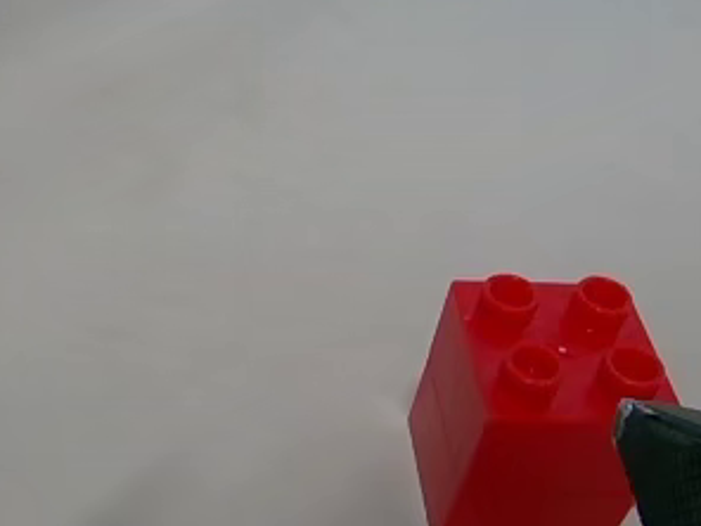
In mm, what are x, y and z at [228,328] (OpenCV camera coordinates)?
(-24, 13, 186)

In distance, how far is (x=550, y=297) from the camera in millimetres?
153

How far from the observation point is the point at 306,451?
0.165 meters

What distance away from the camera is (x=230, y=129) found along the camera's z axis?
24.0 centimetres

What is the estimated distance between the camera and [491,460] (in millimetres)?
137

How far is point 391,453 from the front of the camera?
0.167m

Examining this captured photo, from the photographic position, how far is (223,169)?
0.227 m

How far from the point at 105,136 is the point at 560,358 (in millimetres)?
134

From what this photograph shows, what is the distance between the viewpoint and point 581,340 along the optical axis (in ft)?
0.482

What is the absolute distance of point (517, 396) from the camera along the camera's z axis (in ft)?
0.443

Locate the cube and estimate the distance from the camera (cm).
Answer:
[538,413], 13.4 cm

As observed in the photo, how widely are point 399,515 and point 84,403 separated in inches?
2.32

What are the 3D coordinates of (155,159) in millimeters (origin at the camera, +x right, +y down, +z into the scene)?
(-47, -25, 226)

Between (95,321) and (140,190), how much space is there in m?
0.045

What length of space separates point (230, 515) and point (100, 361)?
4.2 centimetres
